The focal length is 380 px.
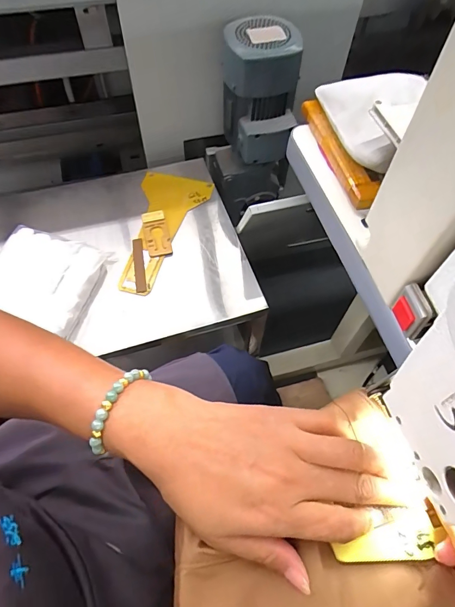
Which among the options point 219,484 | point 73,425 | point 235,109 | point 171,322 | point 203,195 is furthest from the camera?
point 203,195

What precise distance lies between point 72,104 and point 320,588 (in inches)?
59.78

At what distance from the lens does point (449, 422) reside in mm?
155

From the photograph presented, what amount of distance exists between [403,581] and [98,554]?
0.866 feet

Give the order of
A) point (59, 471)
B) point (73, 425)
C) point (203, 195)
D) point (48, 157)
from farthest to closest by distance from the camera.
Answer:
point (48, 157), point (203, 195), point (59, 471), point (73, 425)

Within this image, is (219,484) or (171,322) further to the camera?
(171,322)

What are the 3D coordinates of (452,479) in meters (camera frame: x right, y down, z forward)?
(0.096, 0.075, 0.164)

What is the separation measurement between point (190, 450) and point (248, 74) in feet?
2.370

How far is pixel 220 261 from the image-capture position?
0.810 metres

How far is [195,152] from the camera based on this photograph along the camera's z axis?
105.9cm

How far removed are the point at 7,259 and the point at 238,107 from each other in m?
0.559

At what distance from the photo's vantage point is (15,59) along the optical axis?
0.791 metres

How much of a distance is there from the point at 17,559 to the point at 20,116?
1469 millimetres

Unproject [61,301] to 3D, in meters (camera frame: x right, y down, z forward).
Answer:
(-0.309, -0.005, 0.712)

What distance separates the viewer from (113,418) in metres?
0.247

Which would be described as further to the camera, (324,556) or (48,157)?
(48,157)

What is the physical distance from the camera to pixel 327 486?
0.224m

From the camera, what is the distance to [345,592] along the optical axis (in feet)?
0.748

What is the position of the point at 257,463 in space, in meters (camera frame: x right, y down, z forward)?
(0.018, 0.094, 0.224)

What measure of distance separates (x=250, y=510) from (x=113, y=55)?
3.034 ft

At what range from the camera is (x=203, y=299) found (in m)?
0.757

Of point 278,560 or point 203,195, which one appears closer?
point 278,560

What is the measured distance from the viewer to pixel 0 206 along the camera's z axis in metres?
0.885
